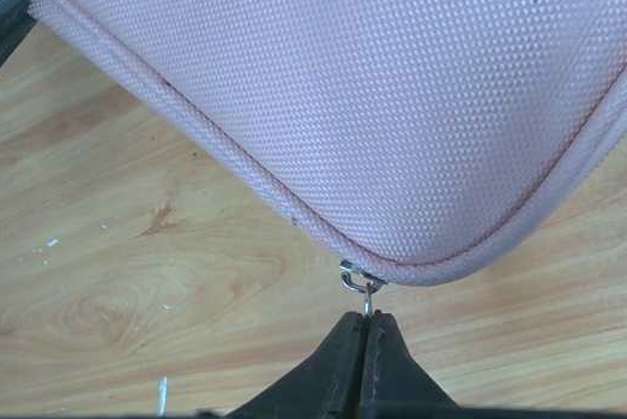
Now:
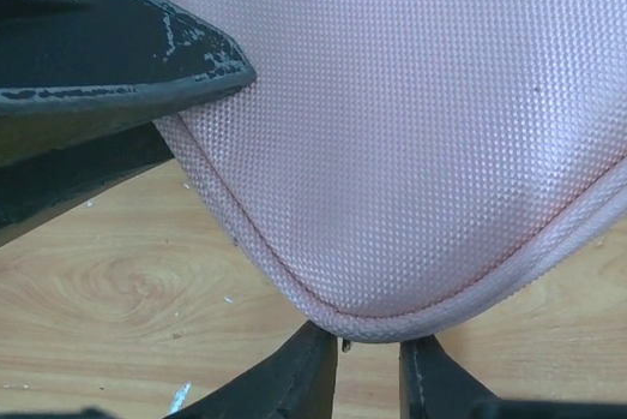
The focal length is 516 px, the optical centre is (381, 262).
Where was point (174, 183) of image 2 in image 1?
[94, 227]
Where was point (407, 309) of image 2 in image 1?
moved
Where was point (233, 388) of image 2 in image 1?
on the gripper
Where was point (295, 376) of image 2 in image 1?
on the gripper
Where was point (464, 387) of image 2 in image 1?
on the gripper
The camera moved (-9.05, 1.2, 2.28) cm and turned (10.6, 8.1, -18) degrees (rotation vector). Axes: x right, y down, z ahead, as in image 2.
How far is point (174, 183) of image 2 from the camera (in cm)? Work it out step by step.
In image 1: (94, 227)
Lens distortion: small
With the camera's turn undone = (94, 227) rotated by (-10.6, -8.1, 18) degrees = (8, 216)
Disparity in x = 8 − 174 = -166 px
Pixels from centre = 8 − 381 = -373 px
Depth = (focal length × move right − pixels from centre × move ahead) / disparity = (516 × (-9.05) − (-373) × 2.28) / (-166) = (-4669.8 − (-850.44)) / (-166) = -3819.36 / (-166) = 23.0 cm
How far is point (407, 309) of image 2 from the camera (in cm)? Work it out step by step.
In image 1: it moved, so can't triangulate
Depth by eye ≈ 11.8 cm
